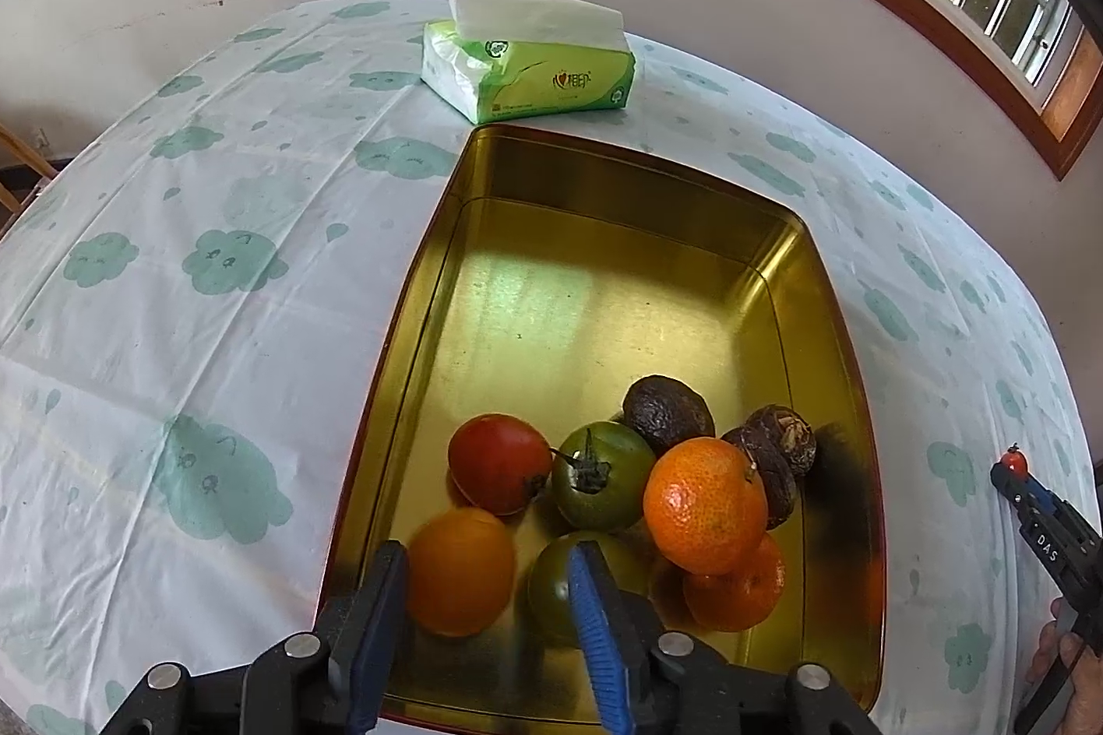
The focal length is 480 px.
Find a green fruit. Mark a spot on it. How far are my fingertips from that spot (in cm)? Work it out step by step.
Where the fingertips would meet: pixel (488, 556), depth ≈ 13.1 cm
Green fruit: pixel (602, 465), depth ≈ 14.2 cm
Ahead = object depth - fingertip depth = 14.2 - 13.1 = 1.1 cm
Right of the fingertips ≈ 3.4 cm
Down from the fingertips ≈ -2.4 cm
Distance = √(ahead² + right² + down²) = √(1.1² + 3.4² + (-2.4)²) = 4.3 cm
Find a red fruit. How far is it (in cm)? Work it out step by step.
Location: (498, 458)
Edge pixels: (459, 428), (536, 494)
Size in the image = √((536 - 459)² + (494 - 428)²) = 101 px
Real size ≈ 3.2 cm
Distance from the camera = focal length × real size / size in the image = 480 × 3.2 / 101 = 15.2 cm
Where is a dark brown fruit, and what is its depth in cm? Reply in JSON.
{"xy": [775, 473], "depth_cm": 14.0}
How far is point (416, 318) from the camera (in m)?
0.169
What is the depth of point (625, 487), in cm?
14.1
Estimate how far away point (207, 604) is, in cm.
14.2
